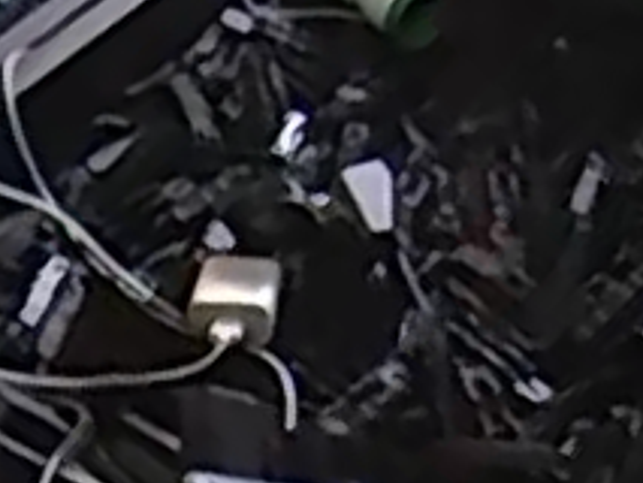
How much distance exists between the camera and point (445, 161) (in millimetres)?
992

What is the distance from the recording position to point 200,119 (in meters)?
0.997

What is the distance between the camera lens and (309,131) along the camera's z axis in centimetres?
99.6

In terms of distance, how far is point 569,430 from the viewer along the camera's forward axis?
0.823 meters

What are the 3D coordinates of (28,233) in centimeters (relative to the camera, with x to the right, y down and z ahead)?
(-14.4, -0.3, 89.0)

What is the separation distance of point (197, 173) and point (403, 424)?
0.224m

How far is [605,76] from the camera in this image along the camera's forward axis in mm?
1081

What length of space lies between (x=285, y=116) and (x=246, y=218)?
112 millimetres

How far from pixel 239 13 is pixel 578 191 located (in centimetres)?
23.3

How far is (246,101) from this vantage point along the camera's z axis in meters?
1.010

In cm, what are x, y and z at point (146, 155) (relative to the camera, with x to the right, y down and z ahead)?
(-9.6, -4.7, 98.7)

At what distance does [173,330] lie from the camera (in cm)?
84.8

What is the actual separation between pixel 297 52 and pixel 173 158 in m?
0.113

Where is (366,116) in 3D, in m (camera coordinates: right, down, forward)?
(0.026, -0.071, 1.004)

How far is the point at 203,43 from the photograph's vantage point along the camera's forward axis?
3.401ft

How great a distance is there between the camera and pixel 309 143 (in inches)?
38.70

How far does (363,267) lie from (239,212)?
0.071m

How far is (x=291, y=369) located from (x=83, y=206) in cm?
15.7
